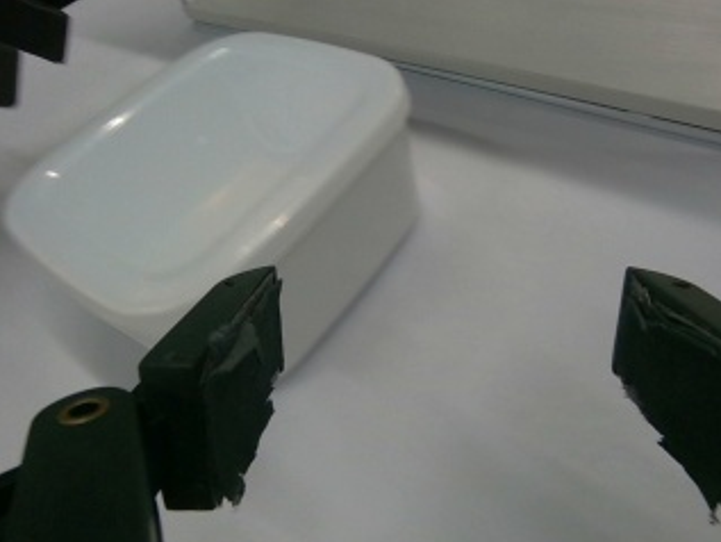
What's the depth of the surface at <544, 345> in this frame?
Roughly 0.167 meters.

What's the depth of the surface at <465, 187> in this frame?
Roughly 0.219 meters.

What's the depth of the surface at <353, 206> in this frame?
Roughly 0.173 meters.

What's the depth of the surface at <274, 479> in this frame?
Roughly 0.165 meters.

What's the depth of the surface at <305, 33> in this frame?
Roughly 0.315 meters.

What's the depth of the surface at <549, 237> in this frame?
Roughly 0.191 meters.

